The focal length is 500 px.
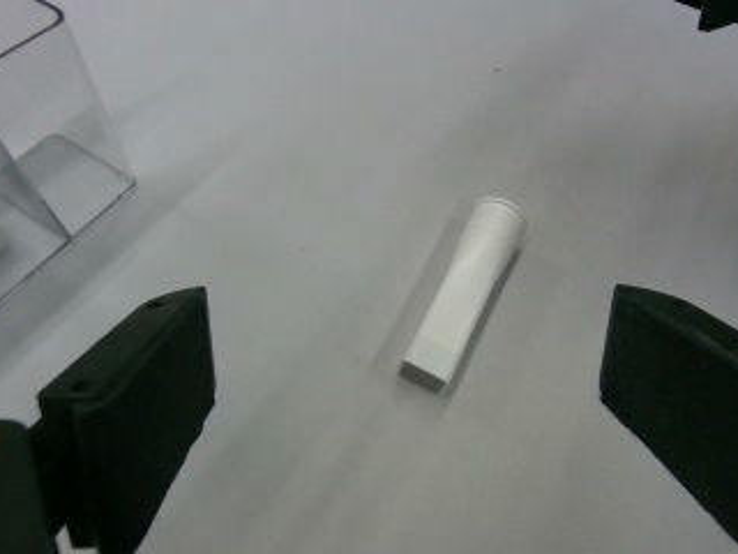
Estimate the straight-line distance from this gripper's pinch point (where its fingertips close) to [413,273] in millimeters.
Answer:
119

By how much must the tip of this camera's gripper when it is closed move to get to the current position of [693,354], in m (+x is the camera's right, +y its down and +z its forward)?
(0.039, 0.004, -0.039)

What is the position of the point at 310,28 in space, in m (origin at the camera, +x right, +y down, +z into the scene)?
(-0.037, -0.158, 0.317)

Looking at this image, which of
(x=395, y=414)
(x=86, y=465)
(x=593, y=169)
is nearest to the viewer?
(x=86, y=465)

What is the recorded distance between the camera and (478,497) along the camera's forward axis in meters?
0.185

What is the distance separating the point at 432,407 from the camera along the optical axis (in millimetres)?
200

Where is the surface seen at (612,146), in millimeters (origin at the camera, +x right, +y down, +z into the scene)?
(140, -75, 287)

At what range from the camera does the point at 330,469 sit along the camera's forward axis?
0.608ft

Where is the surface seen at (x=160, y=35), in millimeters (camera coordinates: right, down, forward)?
(-126, -145, 300)

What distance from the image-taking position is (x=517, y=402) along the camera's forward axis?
0.672 ft

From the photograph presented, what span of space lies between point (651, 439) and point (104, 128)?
0.219 metres

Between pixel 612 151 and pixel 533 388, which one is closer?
pixel 533 388

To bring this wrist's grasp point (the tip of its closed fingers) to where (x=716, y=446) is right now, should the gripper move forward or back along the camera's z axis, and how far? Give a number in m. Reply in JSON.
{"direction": "back", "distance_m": 0.041}

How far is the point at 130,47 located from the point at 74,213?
5.20 inches

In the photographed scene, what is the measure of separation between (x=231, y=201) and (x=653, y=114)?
10.13 inches

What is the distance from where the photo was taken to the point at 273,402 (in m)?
0.196

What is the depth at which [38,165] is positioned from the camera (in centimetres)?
18.7

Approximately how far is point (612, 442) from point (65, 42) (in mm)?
253

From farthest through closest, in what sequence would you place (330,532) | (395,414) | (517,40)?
(517,40) > (395,414) > (330,532)

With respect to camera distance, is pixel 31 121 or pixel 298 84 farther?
pixel 298 84

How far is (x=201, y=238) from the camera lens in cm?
23.0

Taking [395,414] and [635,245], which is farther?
[635,245]

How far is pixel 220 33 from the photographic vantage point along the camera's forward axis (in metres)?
0.306

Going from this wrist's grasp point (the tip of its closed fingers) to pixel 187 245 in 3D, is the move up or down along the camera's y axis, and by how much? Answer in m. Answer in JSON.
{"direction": "up", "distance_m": 0.022}

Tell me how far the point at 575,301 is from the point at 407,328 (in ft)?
0.268

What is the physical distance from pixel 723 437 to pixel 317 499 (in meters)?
0.141

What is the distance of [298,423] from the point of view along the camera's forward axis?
0.193 m
